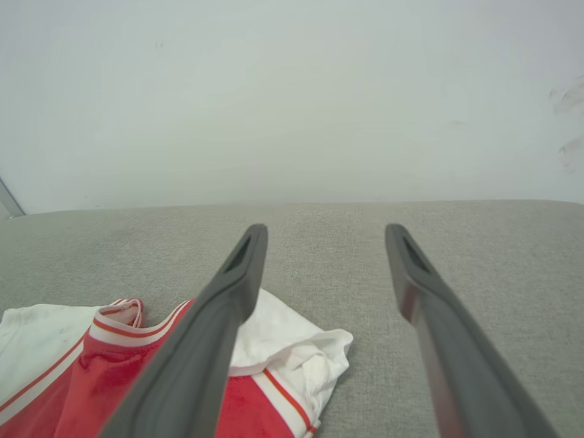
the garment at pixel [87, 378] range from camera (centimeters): 21
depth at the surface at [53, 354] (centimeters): 28
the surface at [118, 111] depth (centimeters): 66
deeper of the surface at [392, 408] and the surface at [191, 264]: surface at [191, 264]
